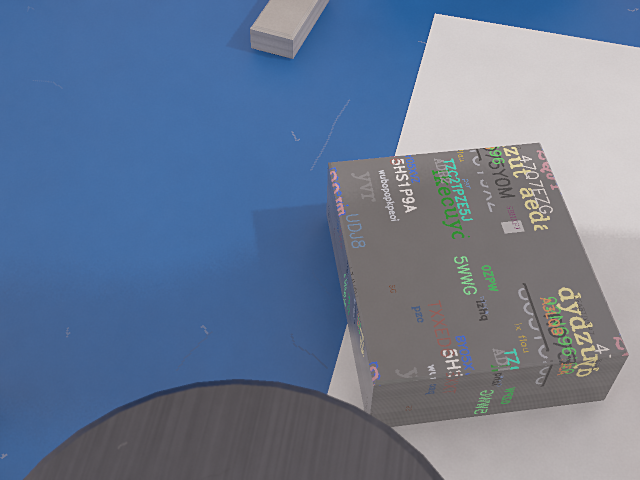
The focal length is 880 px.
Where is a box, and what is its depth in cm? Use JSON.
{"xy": [467, 286], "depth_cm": 25.7}
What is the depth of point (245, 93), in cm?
35.0
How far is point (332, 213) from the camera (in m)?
0.291
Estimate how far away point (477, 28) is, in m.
0.376
